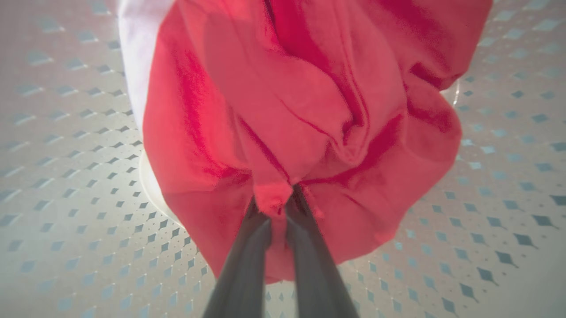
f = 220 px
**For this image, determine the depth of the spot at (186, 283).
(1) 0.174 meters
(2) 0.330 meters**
1

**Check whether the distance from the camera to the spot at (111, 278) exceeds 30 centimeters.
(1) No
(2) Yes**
1

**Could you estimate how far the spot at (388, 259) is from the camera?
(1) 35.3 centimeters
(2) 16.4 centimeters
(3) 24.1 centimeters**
2

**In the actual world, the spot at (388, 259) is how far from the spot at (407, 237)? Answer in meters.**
0.023 meters

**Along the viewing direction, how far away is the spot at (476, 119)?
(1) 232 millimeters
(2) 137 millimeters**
2

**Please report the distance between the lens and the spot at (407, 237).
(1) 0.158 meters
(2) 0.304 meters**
1

